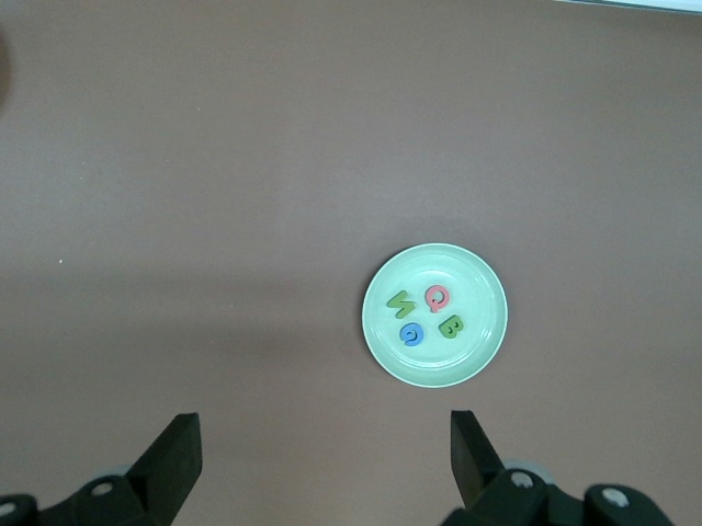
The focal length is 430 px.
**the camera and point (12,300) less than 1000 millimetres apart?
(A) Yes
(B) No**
(A) Yes

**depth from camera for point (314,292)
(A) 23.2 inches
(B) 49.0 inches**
(A) 23.2 inches

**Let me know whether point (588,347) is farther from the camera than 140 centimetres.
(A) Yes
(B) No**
(B) No

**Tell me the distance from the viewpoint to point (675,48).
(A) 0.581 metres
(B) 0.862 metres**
(A) 0.581 metres

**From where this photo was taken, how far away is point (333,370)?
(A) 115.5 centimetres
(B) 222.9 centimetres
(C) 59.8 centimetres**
(C) 59.8 centimetres

